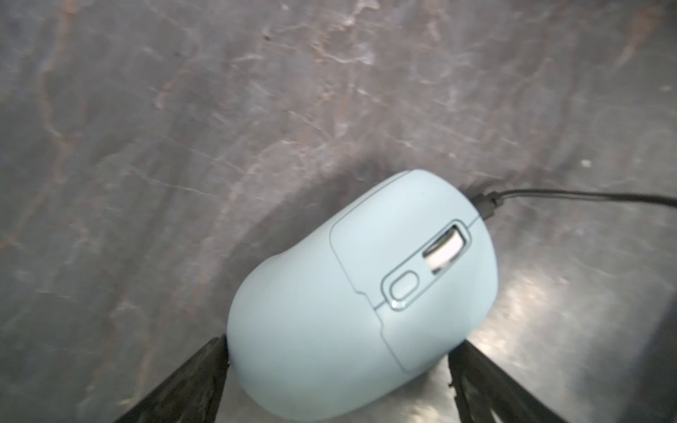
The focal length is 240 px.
Q: What's the planar correction from the current tool axis to the mouse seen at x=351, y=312, in metres? Reply in plain English.
A: The alignment correction needed for the mouse in the end effector's frame is 0.004 metres right and 0.031 metres up.
Q: For this image, determine the depth of the mouse. [metres] Reply in plain English.
A: From the lens, the mouse is about 0.072 metres away.
